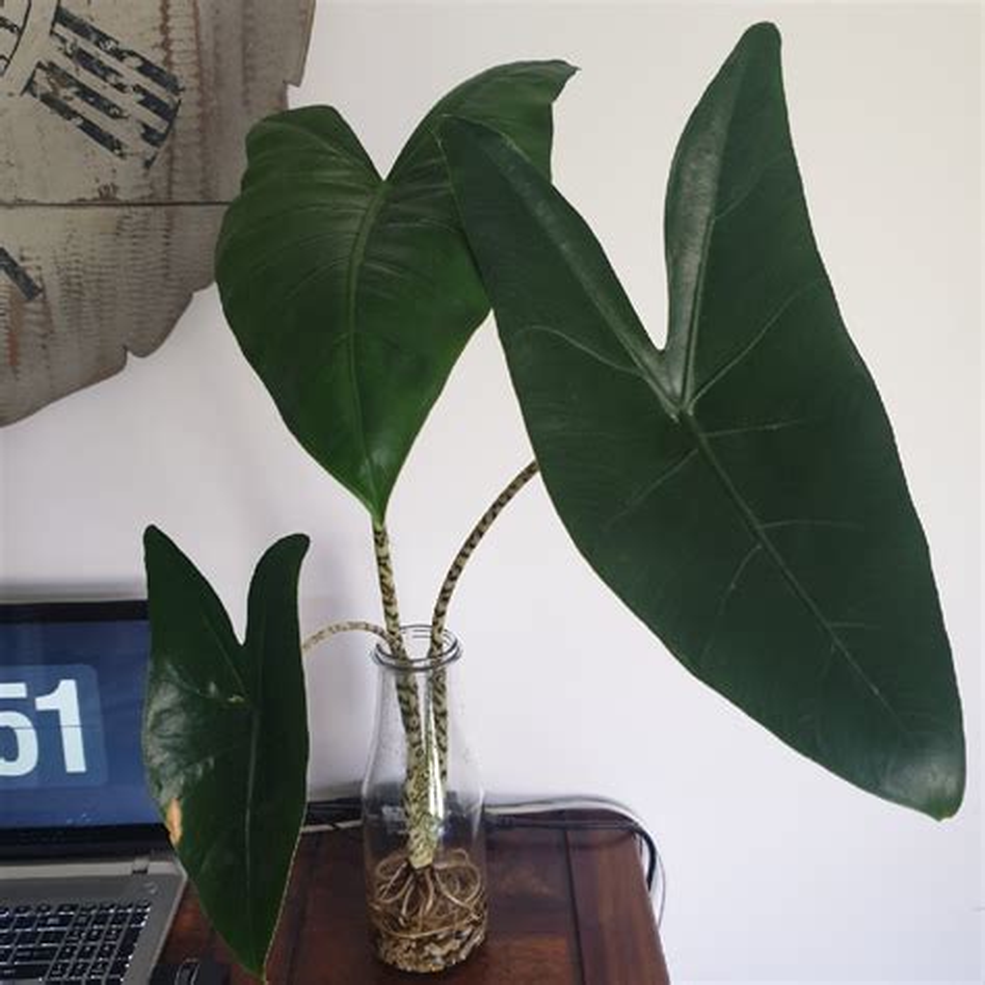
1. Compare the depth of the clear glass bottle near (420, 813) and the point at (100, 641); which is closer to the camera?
The clear glass bottle near (420, 813)
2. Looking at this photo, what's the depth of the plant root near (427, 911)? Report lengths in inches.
45.5 in
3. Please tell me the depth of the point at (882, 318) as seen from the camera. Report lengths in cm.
128.7 cm
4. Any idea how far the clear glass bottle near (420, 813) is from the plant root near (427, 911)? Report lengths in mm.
86 mm
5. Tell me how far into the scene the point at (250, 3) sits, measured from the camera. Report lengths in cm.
117.0 cm
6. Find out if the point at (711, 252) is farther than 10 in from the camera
Yep
